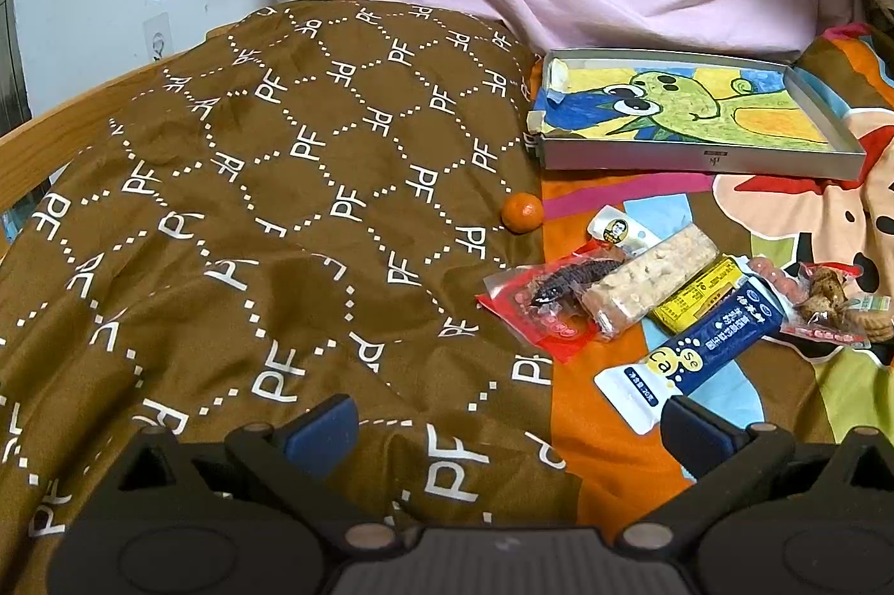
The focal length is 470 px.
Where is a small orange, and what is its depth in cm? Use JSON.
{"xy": [522, 211], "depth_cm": 40.4}
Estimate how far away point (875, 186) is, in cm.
39.9
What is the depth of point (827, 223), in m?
0.394
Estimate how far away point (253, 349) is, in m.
0.213
